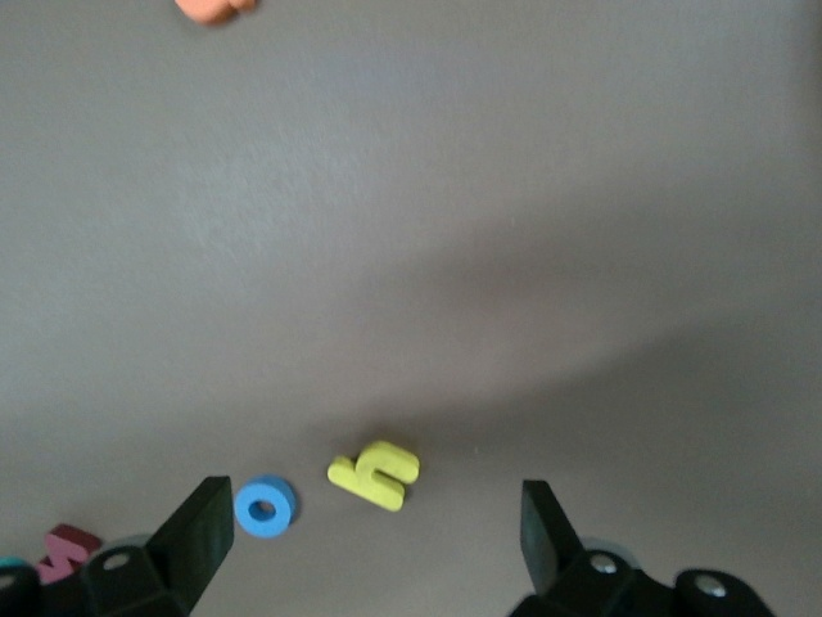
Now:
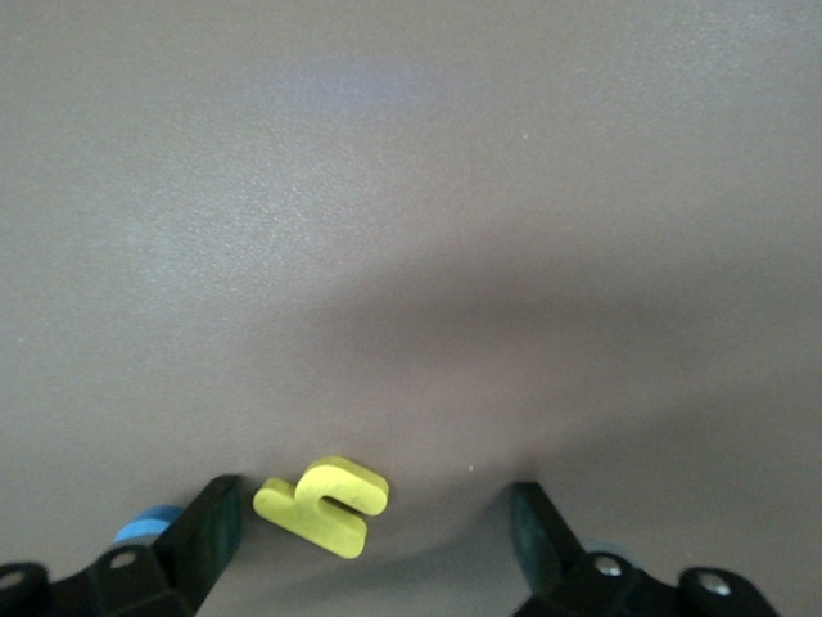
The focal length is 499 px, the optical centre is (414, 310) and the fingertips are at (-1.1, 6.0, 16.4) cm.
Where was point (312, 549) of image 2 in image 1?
[369, 505]
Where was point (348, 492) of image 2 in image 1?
[392, 466]
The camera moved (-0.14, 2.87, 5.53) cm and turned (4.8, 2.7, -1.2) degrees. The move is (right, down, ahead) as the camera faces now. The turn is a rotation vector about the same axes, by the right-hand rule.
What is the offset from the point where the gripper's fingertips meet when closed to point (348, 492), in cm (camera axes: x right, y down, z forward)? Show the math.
In image 1: (392, 466)
Lens distortion: small
Corrected for the turn = (392, 466) rotated by (-4.8, -2.7, 1.2) degrees = (363, 513)
Shift in y = 513 − 492 = 21 px
Pixels from centre = 513 − 310 = 203 px
Depth = (focal length × move down − pixels from centre × move ahead) ÷ shift = (499 × 2.87 − 203 × 5.53) ÷ 21 = (1432.13 − 1122.59) ÷ 21 = 309.54 ÷ 21 = 14.7 cm
Right of the camera = (x − centre x) × depth ÷ focal length = (348 − 414) × 14.7 ÷ 499 = -1.9 cm
Down from the camera = (y − centre y) × depth ÷ focal length = (492 − 310) × 14.7 ÷ 499 = 5.4 cm
Offset = (right, down, depth) − fingertips = (-1.9, 5.4, 14.7) − (-1.1, 6.0, 16.4) = (-0.8, -0.6, -1.7) cm
If I closed now, would that point be between the fingertips? yes
